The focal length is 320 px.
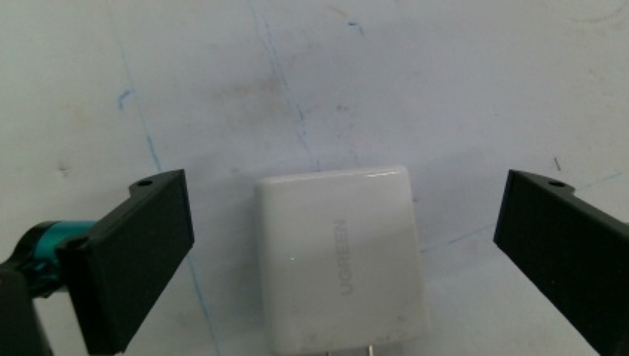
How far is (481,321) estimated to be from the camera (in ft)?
0.366

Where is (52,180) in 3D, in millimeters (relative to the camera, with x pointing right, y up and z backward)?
(-92, -1, -112)

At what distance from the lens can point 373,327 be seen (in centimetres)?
10.6

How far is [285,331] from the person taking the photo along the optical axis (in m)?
0.104

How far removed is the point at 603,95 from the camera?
128 millimetres

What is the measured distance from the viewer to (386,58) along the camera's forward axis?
0.413 ft

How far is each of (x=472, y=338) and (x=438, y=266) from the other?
27 millimetres

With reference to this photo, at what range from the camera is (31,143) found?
0.114 meters

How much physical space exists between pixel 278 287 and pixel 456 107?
0.308ft

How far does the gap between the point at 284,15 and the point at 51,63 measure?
8.9 centimetres

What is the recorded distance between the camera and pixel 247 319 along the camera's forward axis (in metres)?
0.108

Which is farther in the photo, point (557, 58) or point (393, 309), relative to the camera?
point (557, 58)

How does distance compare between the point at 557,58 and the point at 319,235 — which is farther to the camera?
the point at 557,58

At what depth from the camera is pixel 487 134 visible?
123 millimetres

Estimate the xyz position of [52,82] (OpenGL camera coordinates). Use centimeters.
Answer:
(-9.6, 3.5, -11.8)
